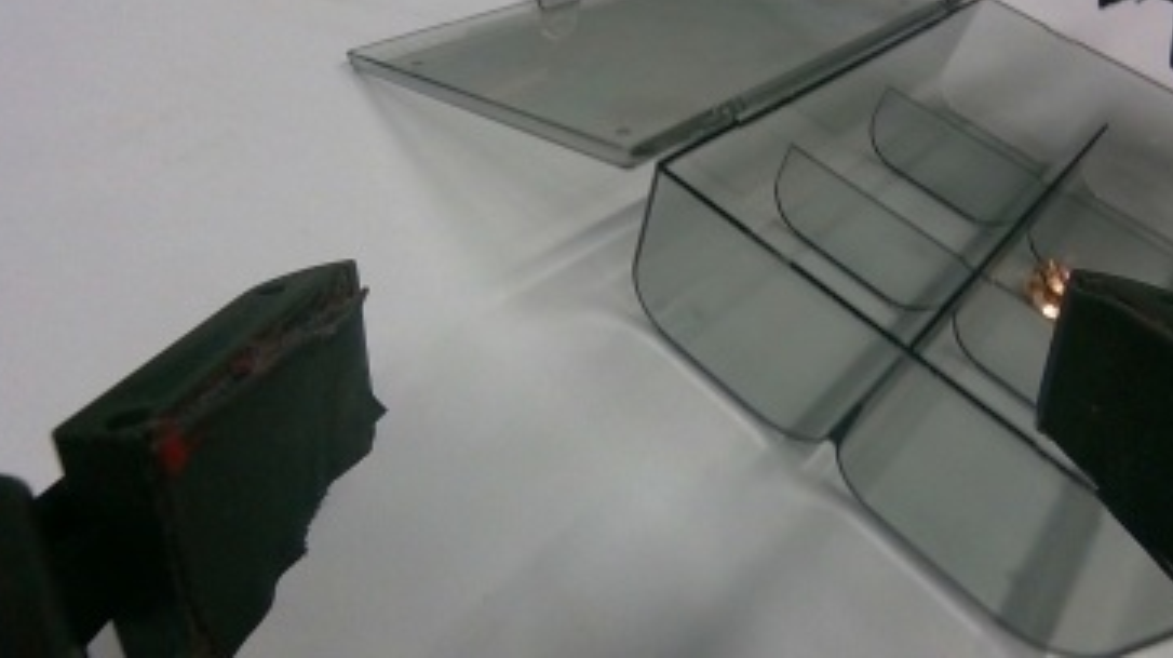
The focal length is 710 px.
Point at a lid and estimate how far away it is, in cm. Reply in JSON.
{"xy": [627, 66], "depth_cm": 25.4}
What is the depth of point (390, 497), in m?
0.135
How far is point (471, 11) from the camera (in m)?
0.265
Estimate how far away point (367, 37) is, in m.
0.240
